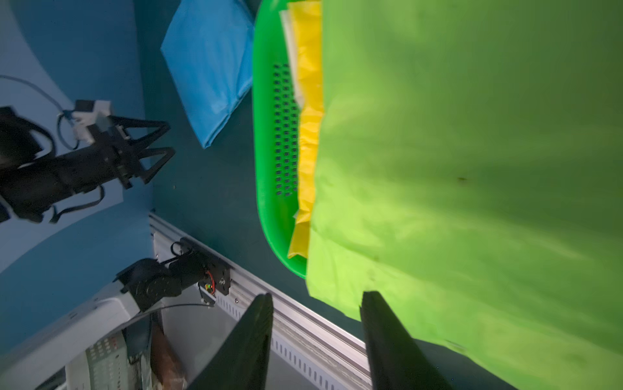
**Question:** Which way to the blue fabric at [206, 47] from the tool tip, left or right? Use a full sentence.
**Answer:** To line up with the blue fabric at [206, 47], the gripper must shift left.

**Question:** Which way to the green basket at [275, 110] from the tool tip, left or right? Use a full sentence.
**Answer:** To line up with the green basket at [275, 110], the gripper must shift left.

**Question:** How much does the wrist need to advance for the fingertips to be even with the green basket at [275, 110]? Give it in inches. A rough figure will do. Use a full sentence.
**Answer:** To be level with the green basket at [275, 110], the gripper must still advance 7 in.

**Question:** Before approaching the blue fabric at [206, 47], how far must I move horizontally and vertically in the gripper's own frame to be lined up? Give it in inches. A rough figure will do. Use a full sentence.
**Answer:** Aligning the claw with the blue fabric at [206, 47] in the tool frame takes 7 in left and 5 in up.

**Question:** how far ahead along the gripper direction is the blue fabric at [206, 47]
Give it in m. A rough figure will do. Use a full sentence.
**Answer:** Depth-wise, along the approach, the blue fabric at [206, 47] lies in front of the fingers by 0.38 m.

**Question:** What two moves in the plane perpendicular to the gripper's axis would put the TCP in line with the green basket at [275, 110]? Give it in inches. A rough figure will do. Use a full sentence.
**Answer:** To line the gripper up with the green basket at [275, 110] in its own frame, it should move 2 in left and 2 in up.

